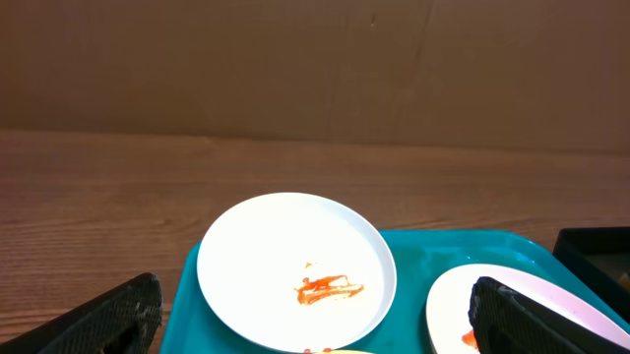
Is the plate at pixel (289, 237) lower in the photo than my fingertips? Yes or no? no
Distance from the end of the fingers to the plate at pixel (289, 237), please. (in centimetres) 26.0
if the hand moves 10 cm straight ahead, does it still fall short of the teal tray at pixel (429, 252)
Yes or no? yes
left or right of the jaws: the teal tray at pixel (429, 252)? right
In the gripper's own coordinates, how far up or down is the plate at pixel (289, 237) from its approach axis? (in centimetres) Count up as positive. -14.2
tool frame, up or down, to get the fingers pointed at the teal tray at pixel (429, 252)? down
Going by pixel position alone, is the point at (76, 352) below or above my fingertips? below
